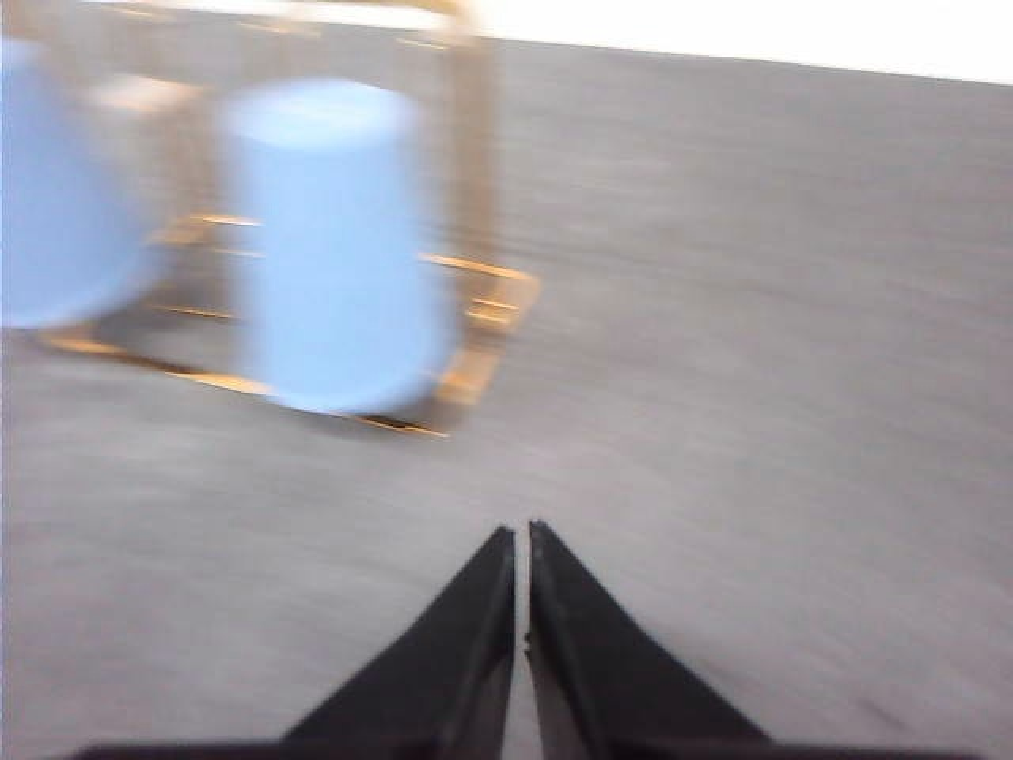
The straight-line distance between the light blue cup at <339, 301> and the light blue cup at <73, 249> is 14.8 cm.
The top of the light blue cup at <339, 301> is 14.4 cm above the table.
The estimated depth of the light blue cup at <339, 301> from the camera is 26.0 cm.
